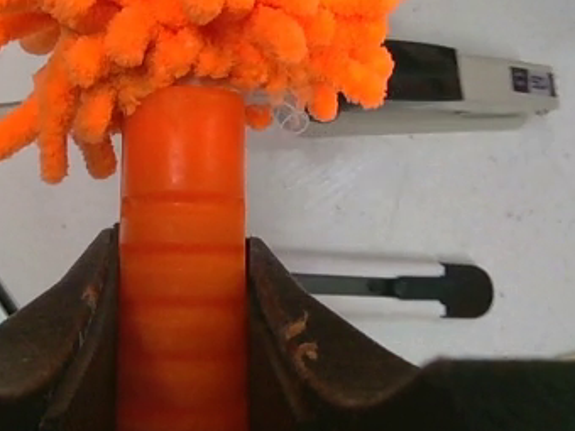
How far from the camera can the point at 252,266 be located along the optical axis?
0.122 meters

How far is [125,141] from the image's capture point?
0.118 meters

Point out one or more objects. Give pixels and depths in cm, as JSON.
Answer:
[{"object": "ribbed orange handle", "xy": [183, 333], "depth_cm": 11.1}, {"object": "grey cutter", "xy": [467, 87], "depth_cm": 32.2}, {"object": "black pen", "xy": [399, 289], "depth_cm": 33.4}]

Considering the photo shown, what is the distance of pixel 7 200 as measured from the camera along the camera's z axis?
0.269 m

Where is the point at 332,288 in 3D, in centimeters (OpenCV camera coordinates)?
(2.0, 3.3, 32.1)

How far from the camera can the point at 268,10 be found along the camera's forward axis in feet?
0.369

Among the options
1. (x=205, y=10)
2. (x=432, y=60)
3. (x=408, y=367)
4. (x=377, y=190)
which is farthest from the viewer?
(x=377, y=190)

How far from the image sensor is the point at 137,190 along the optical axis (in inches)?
4.57

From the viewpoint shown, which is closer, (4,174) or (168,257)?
(168,257)

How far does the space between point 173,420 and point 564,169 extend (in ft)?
1.159

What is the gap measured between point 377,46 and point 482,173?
268 millimetres

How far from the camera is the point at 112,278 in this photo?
112mm

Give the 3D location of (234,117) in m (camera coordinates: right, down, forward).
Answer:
(-0.010, -0.018, 0.120)

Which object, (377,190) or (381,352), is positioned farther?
(377,190)

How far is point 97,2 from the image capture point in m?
0.107

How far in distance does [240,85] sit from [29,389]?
7.3cm

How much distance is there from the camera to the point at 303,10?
0.112 meters
